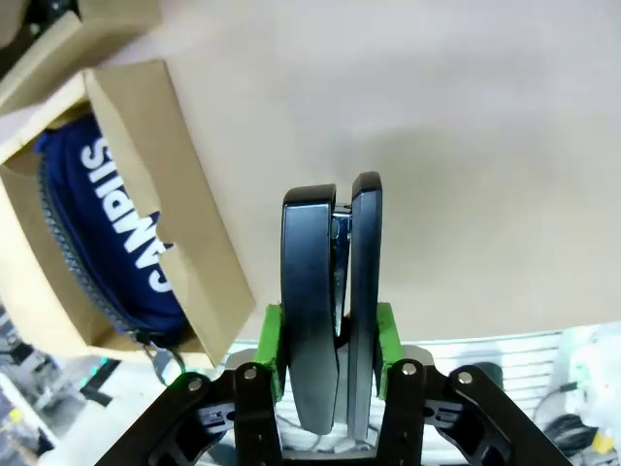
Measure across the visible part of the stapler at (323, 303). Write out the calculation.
Actual size ≈ 3.3 cm
Opposite edges: (282, 302), (376, 306)
Apparent size = √((376 - 282)² + (306 - 302)²) = 94 px
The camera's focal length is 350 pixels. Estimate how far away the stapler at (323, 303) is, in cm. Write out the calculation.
Depth = focal length · actual size / apparent size = 350 · 3.3 / 94 = 12.3 cm
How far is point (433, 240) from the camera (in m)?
0.256
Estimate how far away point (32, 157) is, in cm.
27.7
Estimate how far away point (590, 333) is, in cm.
37.9
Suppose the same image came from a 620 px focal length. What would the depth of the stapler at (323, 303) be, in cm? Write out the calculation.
Depth = focal length · actual size / apparent size = 620 · 3.3 / 94 = 21.8 cm
